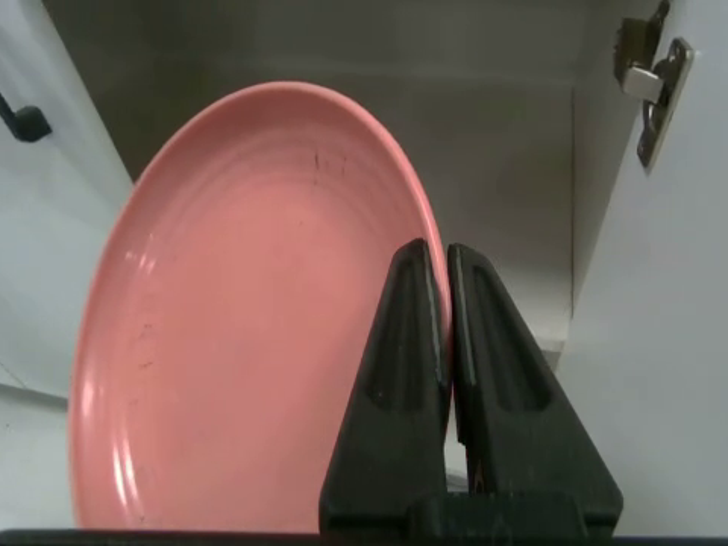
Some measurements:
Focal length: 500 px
Question: Depth order question: does the metal hinge at <654, 84> come after pixel <37, 132> going away from the camera? Yes or no?
Answer: No

Question: If you stretched a string from pixel <466, 354> straight to the metal hinge at <654, 84>, how long would it be? Use a full sentence.
Answer: As the crow flies, pixel <466, 354> to the metal hinge at <654, 84> is 20.0cm.

Question: Estimate the camera's range to pixel <319, 99>. Use a full sentence.
Answer: The distance from the camera to pixel <319, 99> is 14.5cm.

Question: I'd like the distance from the camera to pixel <61, 466>. Use a full sentence.
Answer: Pixel <61, 466> sits 80.8cm from the camera.

Question: For this image, determine the depth of pixel <466, 354>. Use a full sentence.
Answer: Measured from the camera, pixel <466, 354> is 8.9cm away.

